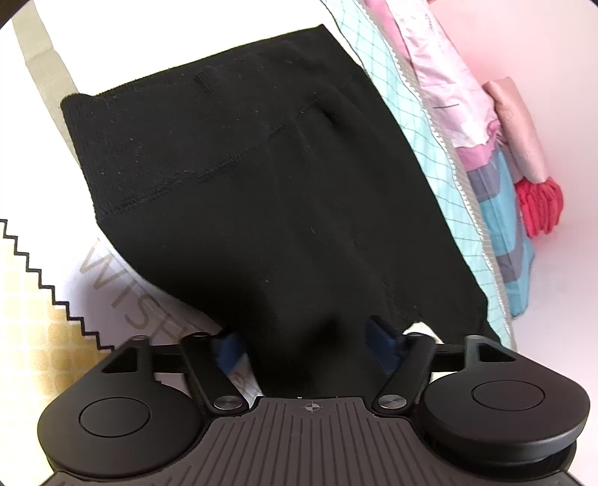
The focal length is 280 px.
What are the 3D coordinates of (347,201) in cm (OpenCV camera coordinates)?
(2.9, -4.1, 21.1)

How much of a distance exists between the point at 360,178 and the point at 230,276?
0.138 metres

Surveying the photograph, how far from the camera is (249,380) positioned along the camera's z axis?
0.144m

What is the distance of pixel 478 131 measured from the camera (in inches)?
27.22

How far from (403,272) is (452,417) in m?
0.217

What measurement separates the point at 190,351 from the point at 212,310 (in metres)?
0.055

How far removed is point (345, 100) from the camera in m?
0.216

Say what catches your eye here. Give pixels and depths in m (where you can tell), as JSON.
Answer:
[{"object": "bed sheet", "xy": [34, 283]}, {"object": "red cloth", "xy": [539, 207], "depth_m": 1.045}]

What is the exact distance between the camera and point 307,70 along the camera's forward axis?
0.192m

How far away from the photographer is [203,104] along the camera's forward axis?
140 millimetres

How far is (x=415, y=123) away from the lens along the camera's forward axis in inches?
12.02

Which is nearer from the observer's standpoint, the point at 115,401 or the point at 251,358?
the point at 115,401

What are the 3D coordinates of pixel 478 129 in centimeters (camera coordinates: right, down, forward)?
(53.0, -39.2, 69.3)

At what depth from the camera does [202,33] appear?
14.3cm

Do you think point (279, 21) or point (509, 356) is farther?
point (279, 21)

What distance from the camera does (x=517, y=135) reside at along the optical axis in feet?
2.641

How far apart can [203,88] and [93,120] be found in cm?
7.1

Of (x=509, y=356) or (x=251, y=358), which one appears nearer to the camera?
(x=509, y=356)
